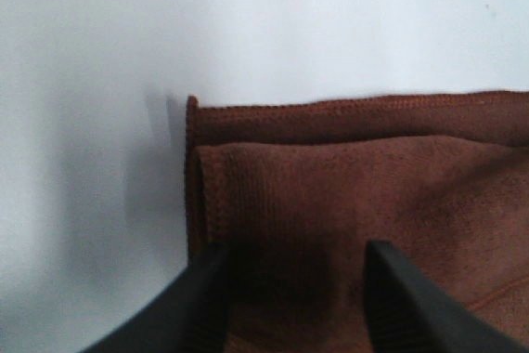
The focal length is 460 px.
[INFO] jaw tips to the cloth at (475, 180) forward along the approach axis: 5.8 centimeters
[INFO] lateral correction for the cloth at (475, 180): Right
